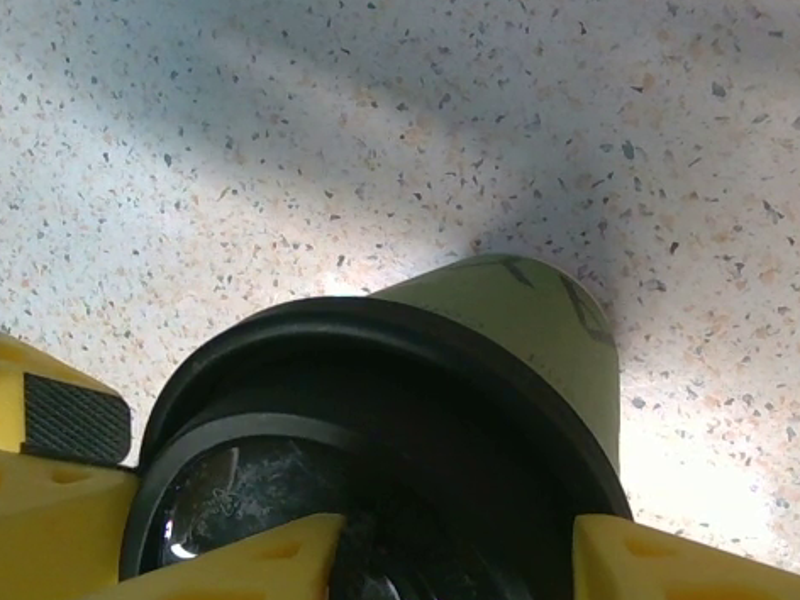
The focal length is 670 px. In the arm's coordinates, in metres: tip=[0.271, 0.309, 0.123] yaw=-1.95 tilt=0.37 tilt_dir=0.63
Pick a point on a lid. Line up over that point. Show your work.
Lid: at (416, 446)
Spot straight below the gripper: (461, 546)
Offset right in the picture ≈ -0.004 m
Offset up in the picture ≈ 0.018 m
Picture right, in the arm's axes = (cos(yaw), sin(yaw)) = (cos(-1.95), sin(-1.95)) = (-0.370, -0.929)
Picture up, in the arm's axes = (-sin(yaw), cos(yaw)) = (0.929, -0.370)
Move = offset right × picture right + offset up × picture up = -0.004 × (-0.370, -0.929) + 0.018 × (0.929, -0.370) = (0.018, -0.003) m
New position = tip + move = (0.271, 0.309) + (0.018, -0.003) = (0.289, 0.306) m
Length of the move = √(0.018² + (-0.003)²) = 0.018 m
Lined up already (within 0.02 m)? 0.018 < 0.02, so yes
